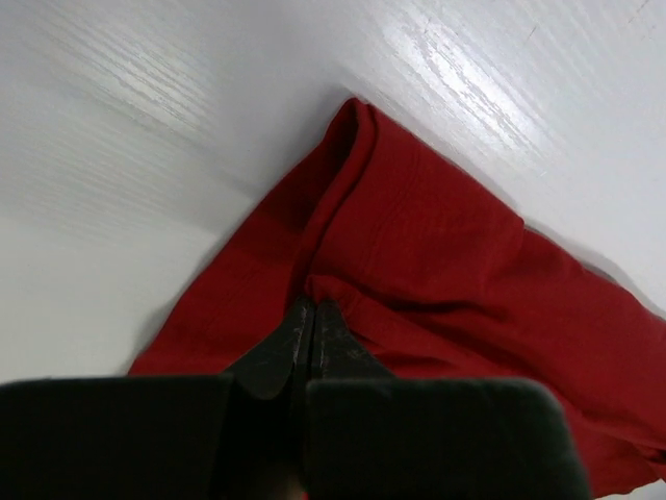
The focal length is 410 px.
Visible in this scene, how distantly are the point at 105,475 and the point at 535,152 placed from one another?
194 mm

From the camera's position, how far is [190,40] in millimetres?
129

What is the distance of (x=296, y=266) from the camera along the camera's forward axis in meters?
0.181

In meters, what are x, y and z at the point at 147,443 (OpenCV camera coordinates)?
(-0.014, 0.014, 0.031)

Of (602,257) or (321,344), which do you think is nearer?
(321,344)

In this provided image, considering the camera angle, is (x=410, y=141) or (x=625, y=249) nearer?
(x=410, y=141)

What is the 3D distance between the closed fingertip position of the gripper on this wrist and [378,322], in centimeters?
6.9

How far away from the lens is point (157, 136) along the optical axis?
0.147 metres

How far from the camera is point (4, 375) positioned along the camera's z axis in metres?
0.212

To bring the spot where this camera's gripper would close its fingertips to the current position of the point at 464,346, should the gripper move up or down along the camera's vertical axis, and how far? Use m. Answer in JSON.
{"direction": "down", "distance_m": 0.040}

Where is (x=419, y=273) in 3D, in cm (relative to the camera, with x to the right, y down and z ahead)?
(4.0, 0.8, 19.6)

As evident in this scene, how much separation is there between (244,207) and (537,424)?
0.155 meters

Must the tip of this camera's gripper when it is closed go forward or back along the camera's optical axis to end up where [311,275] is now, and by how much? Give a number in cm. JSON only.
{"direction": "forward", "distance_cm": 3.1}

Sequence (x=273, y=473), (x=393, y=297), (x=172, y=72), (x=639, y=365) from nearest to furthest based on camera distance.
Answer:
(x=273, y=473)
(x=172, y=72)
(x=393, y=297)
(x=639, y=365)

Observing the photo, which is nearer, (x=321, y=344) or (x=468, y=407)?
(x=468, y=407)

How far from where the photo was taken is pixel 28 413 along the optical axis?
32mm

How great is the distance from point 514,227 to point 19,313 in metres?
0.237

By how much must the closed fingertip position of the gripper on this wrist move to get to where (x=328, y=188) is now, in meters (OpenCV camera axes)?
(0.003, -0.044, 0.016)

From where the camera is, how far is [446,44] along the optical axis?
14.4cm

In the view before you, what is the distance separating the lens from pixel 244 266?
19.1cm

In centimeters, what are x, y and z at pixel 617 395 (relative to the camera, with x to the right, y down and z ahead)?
(22.7, 11.2, 32.4)

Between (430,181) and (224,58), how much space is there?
0.301 ft

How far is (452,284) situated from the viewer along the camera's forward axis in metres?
0.204

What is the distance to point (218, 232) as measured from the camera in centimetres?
17.8

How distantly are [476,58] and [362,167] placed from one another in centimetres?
5.7

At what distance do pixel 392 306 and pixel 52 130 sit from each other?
6.42 inches

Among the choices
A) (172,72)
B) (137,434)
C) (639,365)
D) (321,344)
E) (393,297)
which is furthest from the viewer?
(639,365)
